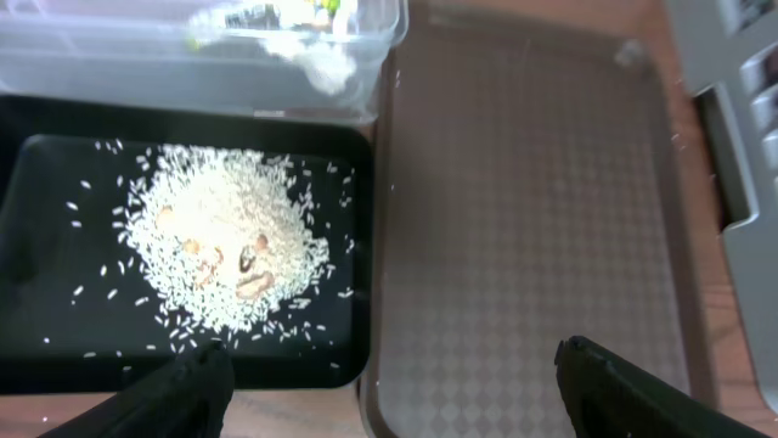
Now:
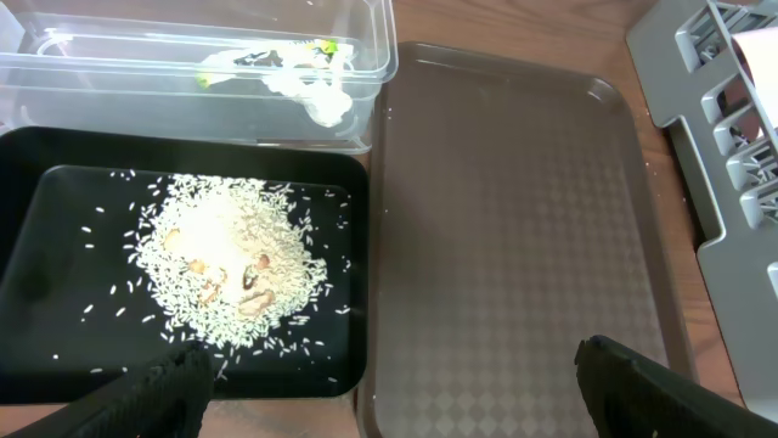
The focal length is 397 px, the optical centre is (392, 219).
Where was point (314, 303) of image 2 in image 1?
[315, 286]
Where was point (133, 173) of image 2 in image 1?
[119, 144]
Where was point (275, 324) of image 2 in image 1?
[274, 307]
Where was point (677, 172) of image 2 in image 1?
[707, 146]
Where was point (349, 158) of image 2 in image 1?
[352, 131]
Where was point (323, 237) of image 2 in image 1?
[325, 215]
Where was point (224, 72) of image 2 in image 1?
[215, 33]
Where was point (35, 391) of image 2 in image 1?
[28, 375]
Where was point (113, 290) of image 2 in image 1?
[104, 271]
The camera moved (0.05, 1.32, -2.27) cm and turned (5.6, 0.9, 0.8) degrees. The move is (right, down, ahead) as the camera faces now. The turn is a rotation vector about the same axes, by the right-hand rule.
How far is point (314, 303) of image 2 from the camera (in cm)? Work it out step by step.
Match in image 1: (315, 286)
Lens distortion: small
With the camera's turn undone = (315, 286) rotated by (-5.6, -0.9, -0.8) degrees = (308, 328)
Disparity in y = 328 - 303 = 25 px
Pixels from centre = 328 - 219 = 109 px
Depth = (focal length × move down - pixels from centre × move ahead) / disparity = (397 × 1.32 - 109 × (-2.27)) / 25 = (524.04 - (-247.43)) / 25 = 771.47 / 25 = 30.9 cm
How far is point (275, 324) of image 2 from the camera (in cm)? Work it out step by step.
Match in image 1: (274, 307)
Lens distortion: small
With the camera's turn undone = (274, 307) rotated by (-5.6, -0.9, -0.8) degrees = (265, 351)
Disparity in y = 351 - 324 = 27 px
Pixels from centre = 351 - 219 = 132 px
Depth = (focal length × move down - pixels from centre × move ahead) / disparity = (397 × 1.32 - 132 × (-2.27)) / 27 = (524.04 - (-299.64)) / 27 = 823.68 / 27 = 30.5 cm
